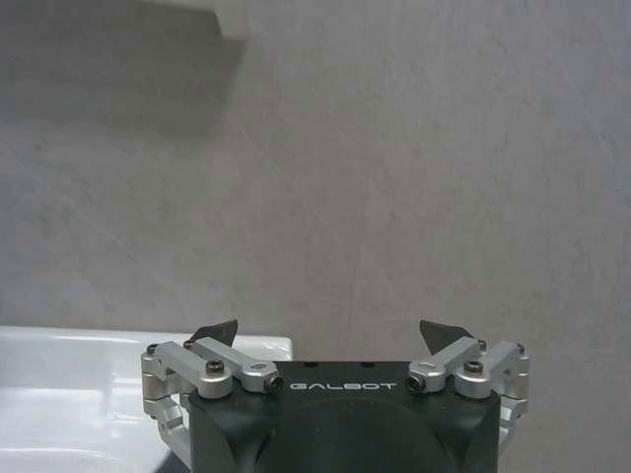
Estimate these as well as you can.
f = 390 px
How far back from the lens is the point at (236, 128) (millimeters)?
Roughly 425 millimeters.
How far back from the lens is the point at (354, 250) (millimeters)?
Roughly 476 millimeters.
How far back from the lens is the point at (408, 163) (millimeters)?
Roughly 461 millimeters.
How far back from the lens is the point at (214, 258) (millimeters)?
Roughly 457 millimeters.
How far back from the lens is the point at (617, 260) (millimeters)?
Roughly 550 millimeters.
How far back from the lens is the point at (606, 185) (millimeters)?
Roughly 519 millimeters.
